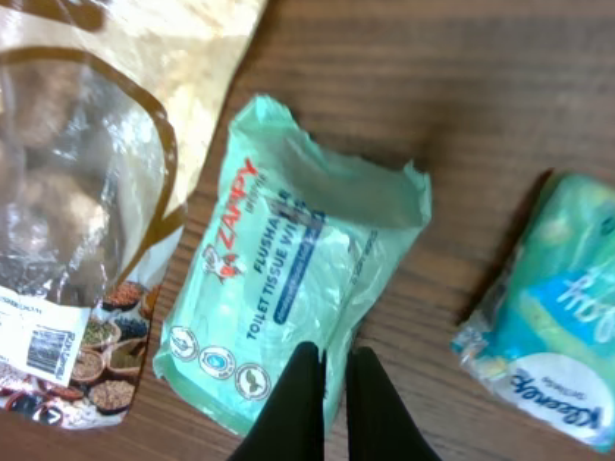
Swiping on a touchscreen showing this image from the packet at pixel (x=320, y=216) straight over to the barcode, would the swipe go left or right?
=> Left
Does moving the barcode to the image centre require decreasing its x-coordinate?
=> No
